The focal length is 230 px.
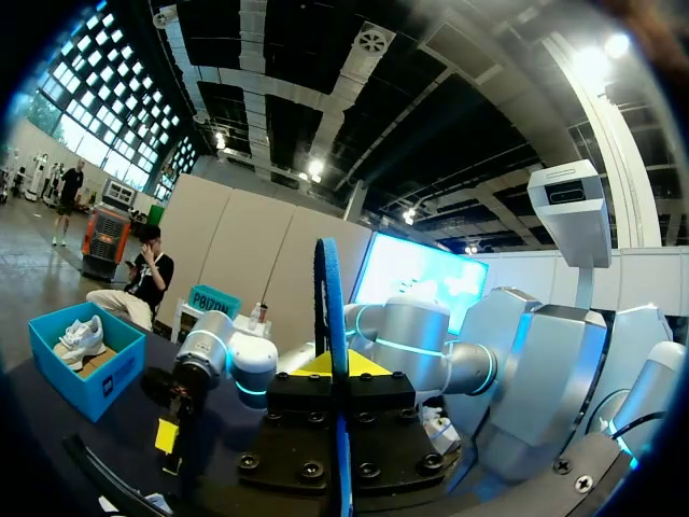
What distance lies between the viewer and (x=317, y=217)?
7.307 feet

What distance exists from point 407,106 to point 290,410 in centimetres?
513.1

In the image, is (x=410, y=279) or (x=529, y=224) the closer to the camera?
(x=410, y=279)

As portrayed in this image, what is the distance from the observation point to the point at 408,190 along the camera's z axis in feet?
20.857

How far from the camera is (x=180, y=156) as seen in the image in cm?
561.8

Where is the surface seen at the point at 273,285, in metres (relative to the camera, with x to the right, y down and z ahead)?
(-0.676, 0.218, 2.175)

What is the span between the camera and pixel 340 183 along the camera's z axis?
280.91 inches

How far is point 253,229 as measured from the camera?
2.190 meters

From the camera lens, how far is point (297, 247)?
2208mm

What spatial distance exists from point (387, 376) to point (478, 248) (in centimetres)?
855.1

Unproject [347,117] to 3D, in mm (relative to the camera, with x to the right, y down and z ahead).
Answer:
(112, -3420, 4551)

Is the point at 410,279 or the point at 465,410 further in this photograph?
the point at 410,279

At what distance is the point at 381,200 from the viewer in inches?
286.73

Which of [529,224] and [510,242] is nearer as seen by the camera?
[529,224]

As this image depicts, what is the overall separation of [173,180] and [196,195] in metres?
5.751

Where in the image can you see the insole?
[328, 301]

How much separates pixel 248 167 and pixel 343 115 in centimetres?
439.1

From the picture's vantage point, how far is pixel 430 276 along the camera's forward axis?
1.793 meters
